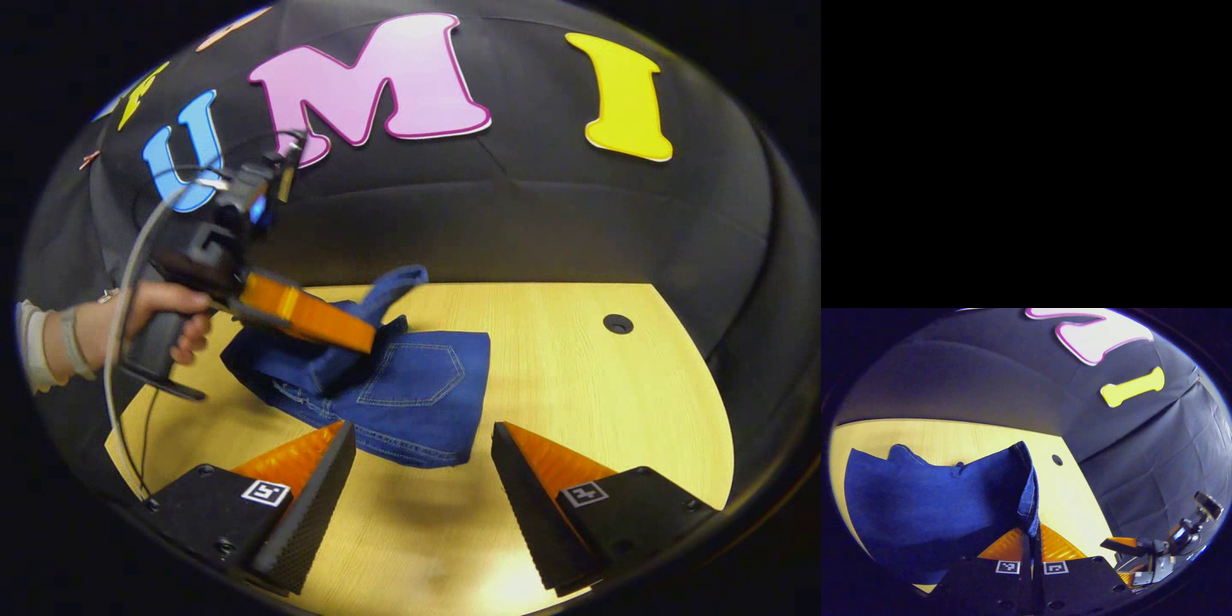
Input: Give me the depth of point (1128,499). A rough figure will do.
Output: About 0.51m
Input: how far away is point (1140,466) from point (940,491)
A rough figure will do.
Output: About 0.72m
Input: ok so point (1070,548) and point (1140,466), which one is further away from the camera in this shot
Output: Point (1140,466)
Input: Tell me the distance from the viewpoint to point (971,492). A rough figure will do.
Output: About 0.18m
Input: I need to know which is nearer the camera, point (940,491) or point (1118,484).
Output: Point (940,491)
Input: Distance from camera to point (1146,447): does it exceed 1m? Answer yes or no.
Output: No
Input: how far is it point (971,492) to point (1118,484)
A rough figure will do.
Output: About 0.66m
